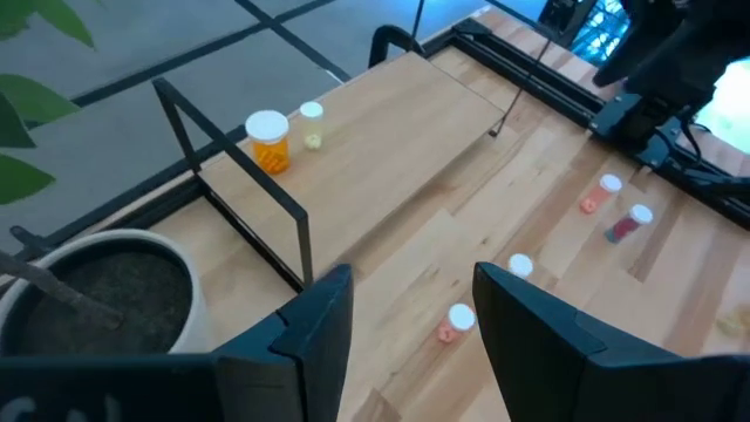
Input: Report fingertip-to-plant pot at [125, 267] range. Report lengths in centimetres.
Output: 29.5 cm
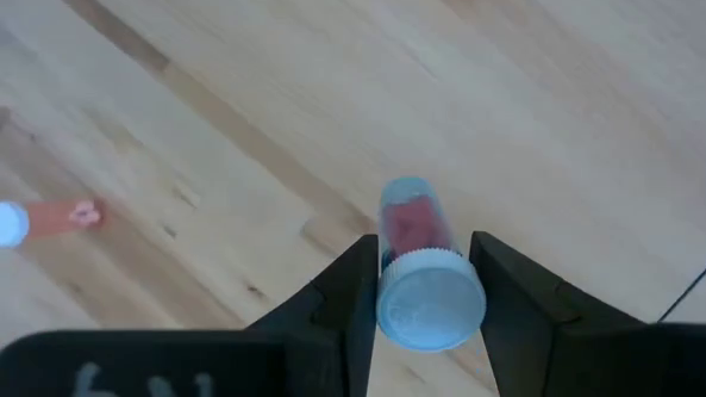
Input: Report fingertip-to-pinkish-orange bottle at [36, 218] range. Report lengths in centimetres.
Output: 25.9 cm
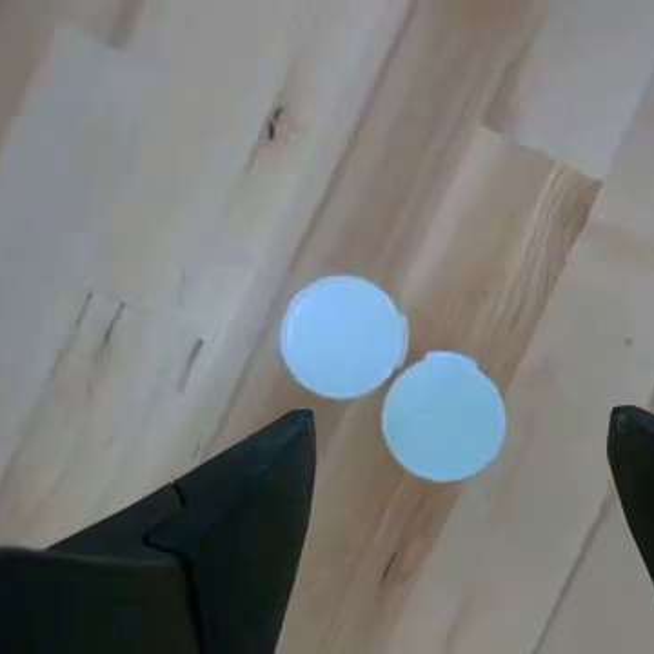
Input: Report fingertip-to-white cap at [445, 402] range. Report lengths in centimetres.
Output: 1.7 cm
